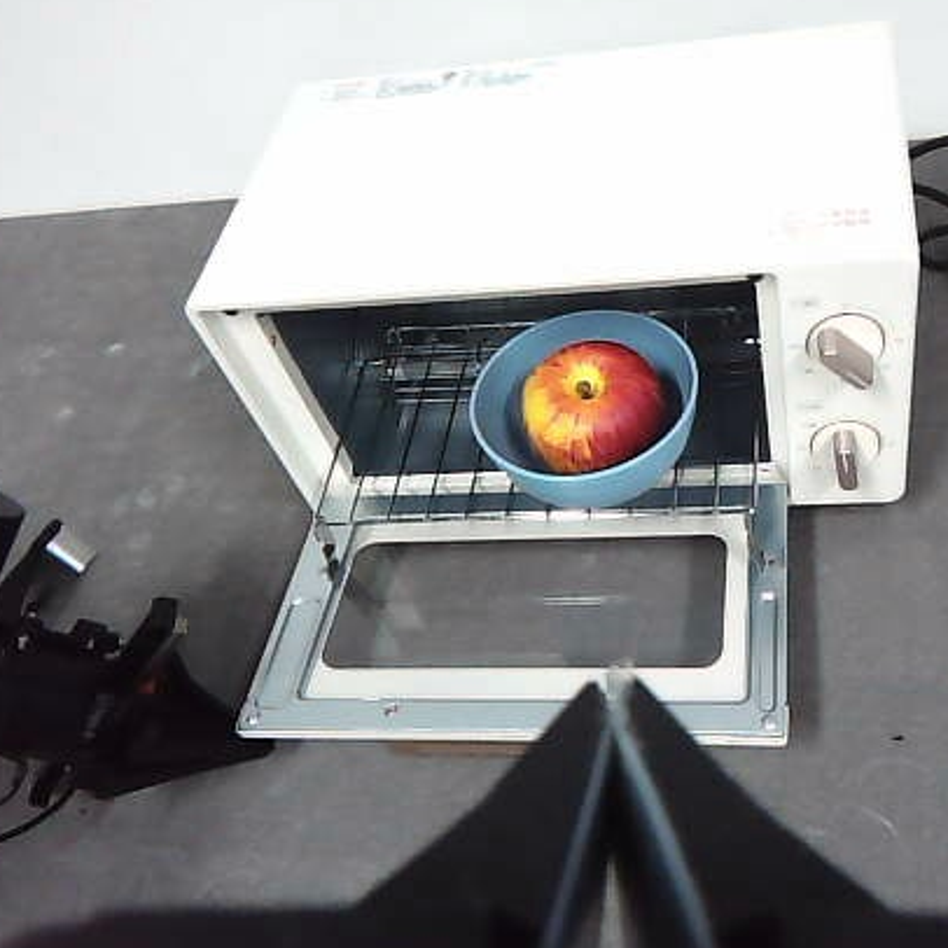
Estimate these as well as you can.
how wide would u say the knob at (x=846, y=342) is
about 3.6 centimeters
I need the width of the apple.
about 7.4 centimeters
the depth at the apple?
about 53.7 centimeters
How much distance lies between the blue bowl at (x=654, y=342) and the knob at (x=846, y=342), point to point?
about 11.0 centimeters
